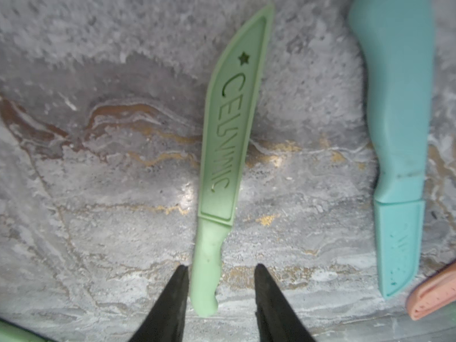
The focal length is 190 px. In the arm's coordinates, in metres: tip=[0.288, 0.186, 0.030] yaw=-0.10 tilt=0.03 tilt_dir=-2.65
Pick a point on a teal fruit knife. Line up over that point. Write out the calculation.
Teal fruit knife: at (233, 87)
Going straight down, the gripper lands at: (224, 245)
Offset right in the picture ≈ 0.003 m
Offset up in the picture ≈ 0.080 m
Picture right, in the arm's axes = (cos(yaw), sin(yaw)) = (cos(-0.10), sin(-0.10)) = (0.995, -0.100)
Picture up, in the arm's axes = (-sin(yaw), cos(yaw)) = (0.100, 0.995)
Move = offset right × picture right + offset up × picture up = 0.003 × (0.995, -0.100) + 0.080 × (0.100, 0.995) = (0.011, 0.079) m
Goal = tip + move = (0.288, 0.186) + (0.011, 0.079) = (0.299, 0.265) m
Distance to move = √(0.011² + 0.079²) = 0.080 m
Lined up to begin with (within 0.02 m)? 0.080 ≥ 0.02, so no
